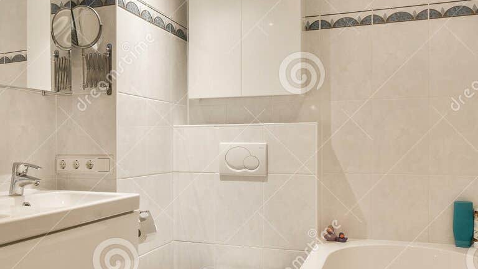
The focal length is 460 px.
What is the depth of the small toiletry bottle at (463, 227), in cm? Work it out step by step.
Opposite edges: (463, 200), (463, 248)
Actual size ~ 22.4 cm
Size in pixels = 248 - 200 = 48 px
Distance = focal length * actual size / size in pixels = 460 * 22.4 / 48 = 214.7 cm
